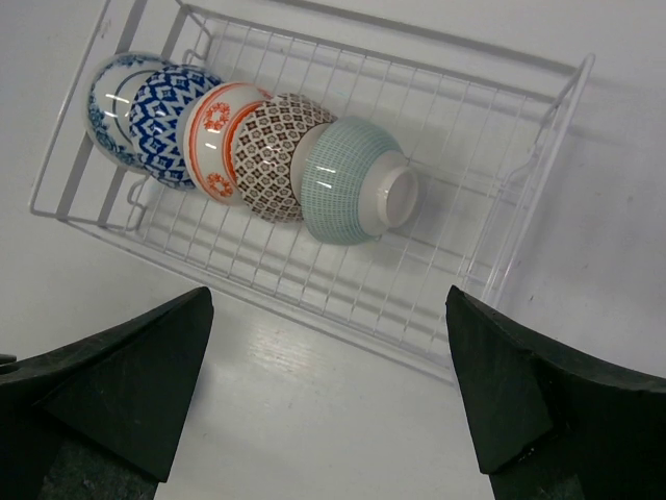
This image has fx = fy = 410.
**Question:** How far forward until the jaws are level with the pale green lined bowl @ (349, 182)?
**Answer:** About 15.1 cm, forward only.

**Question:** Estimate the camera's range to the blue-ringed bowl @ (109, 104).
**Answer:** 35.7 cm or so.

**Question:** find the forward offset of the orange-red patterned bowl @ (219, 135) from the fingertips along the approach axis
**Answer:** 19.7 cm more.

**Question:** The dish rack @ (474, 156), left of the hand or right of it?
**Answer:** Right, judging by the image.

**Question:** In the left-right direction, how far is the orange-red patterned bowl @ (219, 135) from the fingers?
**Answer:** For the orange-red patterned bowl @ (219, 135): 9.5 cm left.

**Question:** Estimate how much forward motion is left before the fingertips come level with the blue diamond-patterned bowl @ (167, 125).
**Answer:** 21.3 cm.

**Question:** If the hand keeps moving straight where it points, how far until the fingertips are level with the dish rack @ (474, 156)?
**Answer:** Something like 26.1 cm.

**Question:** How far is the fingertip position from the grey-brown patterned bowl @ (273, 156)?
**Answer:** I estimate 19.5 cm.

